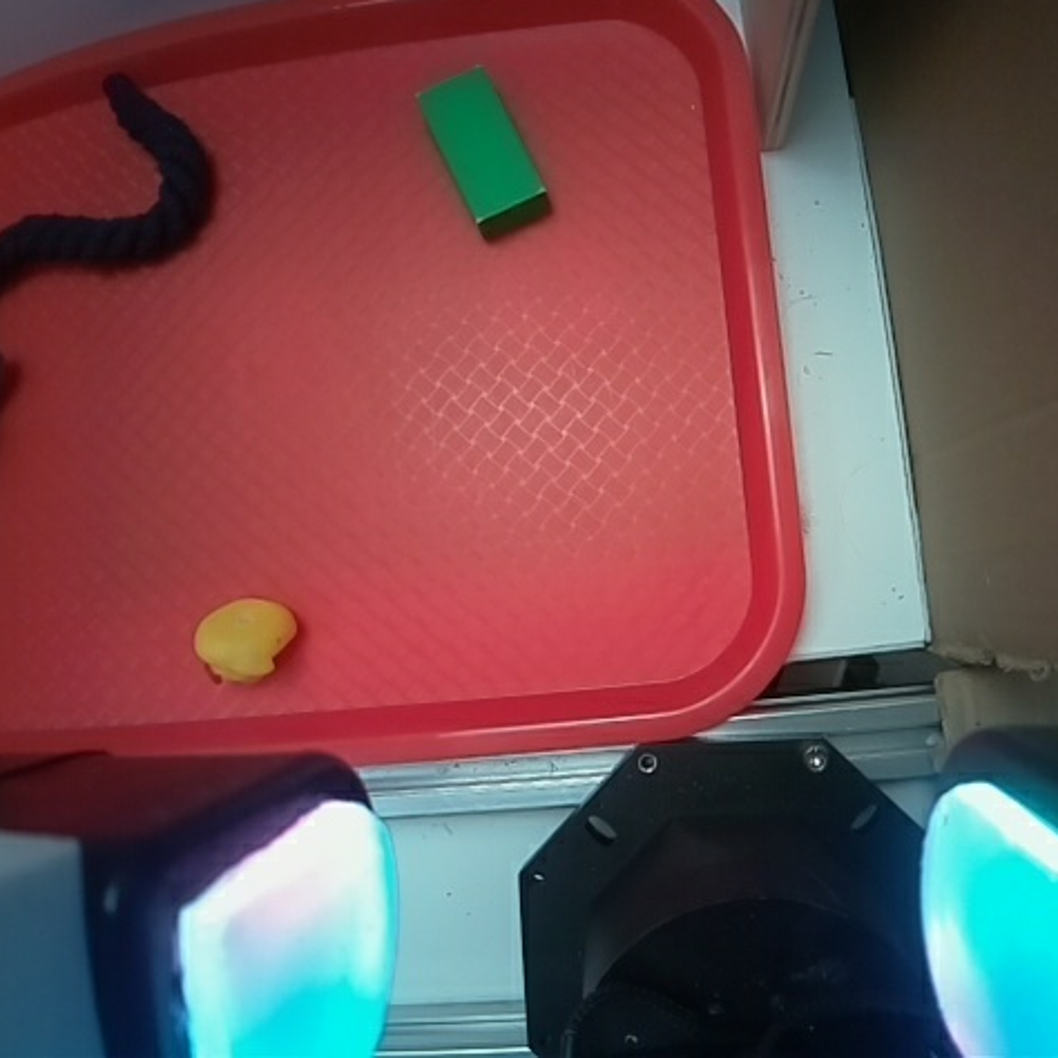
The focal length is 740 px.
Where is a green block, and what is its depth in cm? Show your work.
Location: (483, 150)
Opposite edges: (447, 171), (521, 134)
Span in pixels = √((521 - 447)² + (171 - 134)²) = 83 px
Actual span ≈ 3.2 cm
Distance from the camera = focal length · actual span / span in pixels = 740 · 3.2 / 83 = 28.5 cm
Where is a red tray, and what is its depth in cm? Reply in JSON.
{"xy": [773, 434], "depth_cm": 26.9}
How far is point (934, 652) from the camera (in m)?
0.281
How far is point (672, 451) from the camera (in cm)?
28.6
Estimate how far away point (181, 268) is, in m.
0.293
